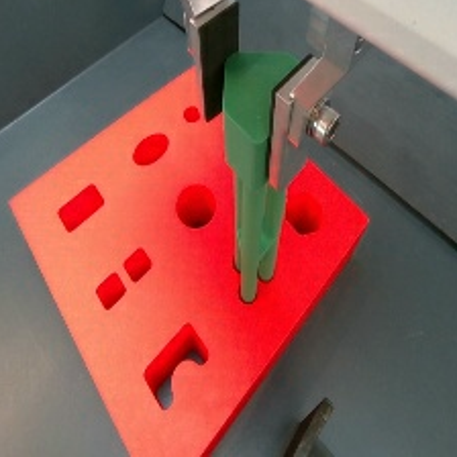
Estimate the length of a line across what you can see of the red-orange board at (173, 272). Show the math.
True span ≈ 23.6 cm
Edges: (46, 175), (277, 352)
Apparent span = √((277 − 46)² + (352 − 175)²) = 291 px
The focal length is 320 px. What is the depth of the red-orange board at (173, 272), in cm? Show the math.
Distance from the camera = focal length × true span / apparent span = 320 × 23.6 / 291 = 26.0 cm
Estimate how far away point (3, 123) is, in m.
0.381
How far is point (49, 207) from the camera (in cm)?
27.7
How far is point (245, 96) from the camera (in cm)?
14.0
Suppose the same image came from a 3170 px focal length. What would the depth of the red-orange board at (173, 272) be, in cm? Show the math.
Distance from the camera = focal length × true span / apparent span = 3170 × 23.6 / 291 = 257.1 cm
